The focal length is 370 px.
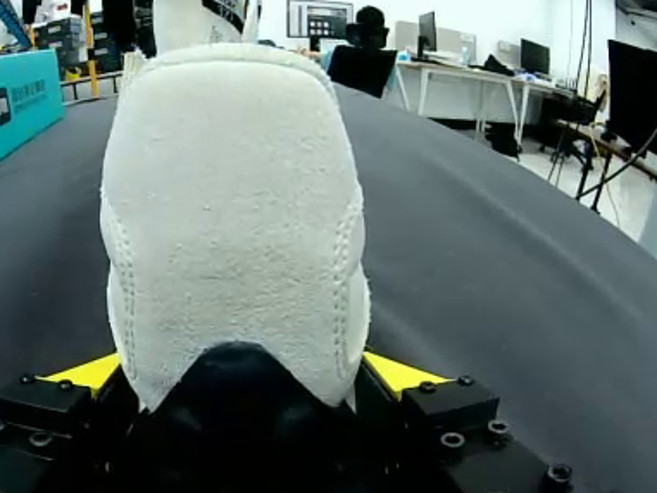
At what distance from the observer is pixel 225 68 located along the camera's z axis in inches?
2.41

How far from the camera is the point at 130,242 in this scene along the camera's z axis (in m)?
0.06

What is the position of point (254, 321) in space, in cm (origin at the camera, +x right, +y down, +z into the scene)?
(-1.5, 1.5, 7.1)

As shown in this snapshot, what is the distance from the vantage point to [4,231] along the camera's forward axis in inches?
7.95

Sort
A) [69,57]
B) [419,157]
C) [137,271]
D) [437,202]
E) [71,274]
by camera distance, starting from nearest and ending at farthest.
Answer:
[137,271] → [71,274] → [437,202] → [419,157] → [69,57]

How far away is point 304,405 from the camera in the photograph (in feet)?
0.24

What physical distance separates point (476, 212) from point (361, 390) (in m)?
0.23

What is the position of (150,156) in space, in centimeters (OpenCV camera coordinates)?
(-3.3, -1.7, 6.1)

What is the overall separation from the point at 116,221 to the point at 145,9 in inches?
111.72

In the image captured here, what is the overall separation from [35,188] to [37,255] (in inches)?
5.77

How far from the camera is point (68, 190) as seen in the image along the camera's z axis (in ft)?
0.90

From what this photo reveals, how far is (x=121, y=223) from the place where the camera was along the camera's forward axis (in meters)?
0.06

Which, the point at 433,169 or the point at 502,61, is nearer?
the point at 433,169

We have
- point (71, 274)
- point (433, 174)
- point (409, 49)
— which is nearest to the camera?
point (71, 274)

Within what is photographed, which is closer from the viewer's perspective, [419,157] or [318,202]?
[318,202]

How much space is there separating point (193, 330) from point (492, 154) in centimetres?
46.3

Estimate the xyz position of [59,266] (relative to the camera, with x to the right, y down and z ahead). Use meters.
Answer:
(-0.163, 0.015, 0.179)

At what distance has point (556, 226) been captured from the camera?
27.3 cm

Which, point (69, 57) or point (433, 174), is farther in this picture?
point (69, 57)

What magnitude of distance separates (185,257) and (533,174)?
429 mm

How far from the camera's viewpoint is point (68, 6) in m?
2.00

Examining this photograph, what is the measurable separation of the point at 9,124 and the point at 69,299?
441mm

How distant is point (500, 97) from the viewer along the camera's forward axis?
3.80 metres
